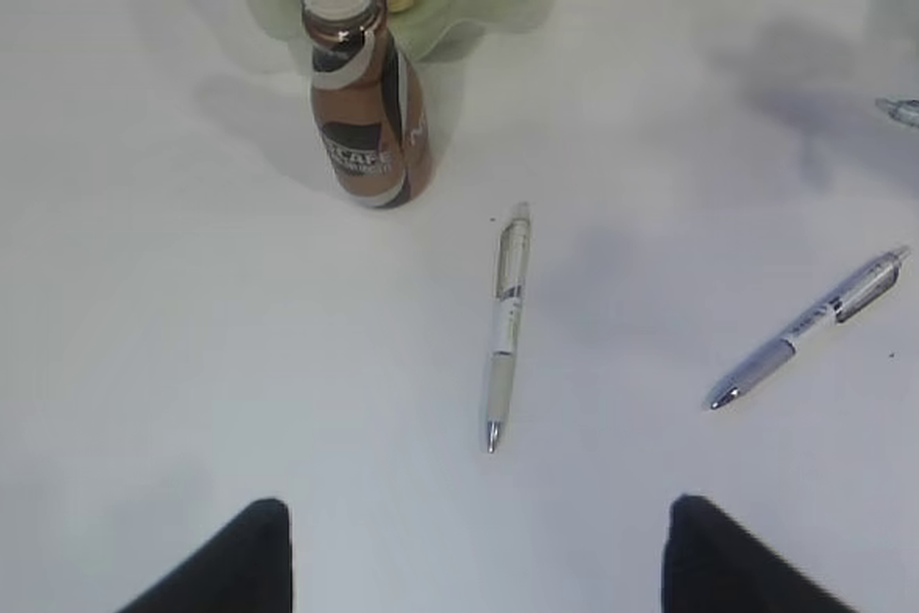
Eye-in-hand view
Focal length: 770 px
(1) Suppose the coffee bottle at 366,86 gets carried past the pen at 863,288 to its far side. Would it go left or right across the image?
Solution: right
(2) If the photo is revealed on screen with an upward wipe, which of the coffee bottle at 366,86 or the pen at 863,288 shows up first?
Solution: the pen
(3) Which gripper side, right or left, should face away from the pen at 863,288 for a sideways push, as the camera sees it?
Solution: left
